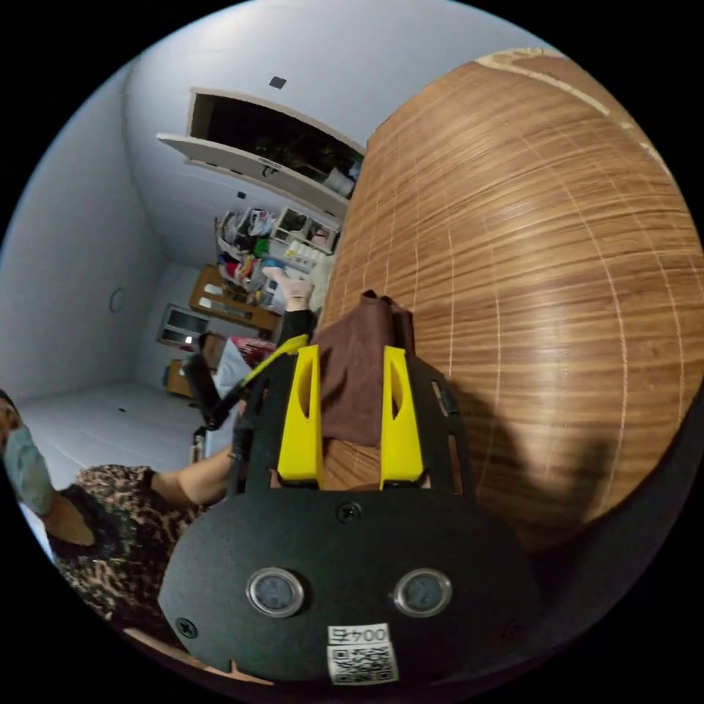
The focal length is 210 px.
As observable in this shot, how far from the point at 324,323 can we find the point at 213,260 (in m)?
4.626

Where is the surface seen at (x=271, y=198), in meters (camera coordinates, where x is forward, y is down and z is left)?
(1.966, -1.938, 1.008)

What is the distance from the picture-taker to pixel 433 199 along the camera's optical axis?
296mm

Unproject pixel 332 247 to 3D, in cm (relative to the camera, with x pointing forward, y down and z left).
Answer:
(251.9, -145.3, 28.1)

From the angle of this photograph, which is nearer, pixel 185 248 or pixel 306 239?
pixel 306 239

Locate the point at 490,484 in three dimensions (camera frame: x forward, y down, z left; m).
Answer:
(0.146, 0.122, -0.130)

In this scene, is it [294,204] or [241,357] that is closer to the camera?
[241,357]

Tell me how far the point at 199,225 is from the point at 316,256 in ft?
7.625

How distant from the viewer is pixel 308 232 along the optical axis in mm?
2301

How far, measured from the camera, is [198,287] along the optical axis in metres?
3.627

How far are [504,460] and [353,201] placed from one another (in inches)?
32.91

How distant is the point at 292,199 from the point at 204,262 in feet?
9.966

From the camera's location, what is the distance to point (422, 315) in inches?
10.74

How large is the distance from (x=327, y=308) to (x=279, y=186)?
7.551 ft

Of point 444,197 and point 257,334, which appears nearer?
point 444,197

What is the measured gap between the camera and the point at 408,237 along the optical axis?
336 millimetres

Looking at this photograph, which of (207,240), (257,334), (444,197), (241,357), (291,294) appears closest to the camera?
(444,197)

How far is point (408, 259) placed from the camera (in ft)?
1.057

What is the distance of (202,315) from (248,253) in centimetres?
267.9

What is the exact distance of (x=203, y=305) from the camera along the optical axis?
12.263 feet

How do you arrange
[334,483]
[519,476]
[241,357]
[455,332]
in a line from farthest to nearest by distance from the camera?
[241,357] > [334,483] > [455,332] > [519,476]

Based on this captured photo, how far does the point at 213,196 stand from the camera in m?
1.861

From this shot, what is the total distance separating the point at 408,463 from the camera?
63 mm
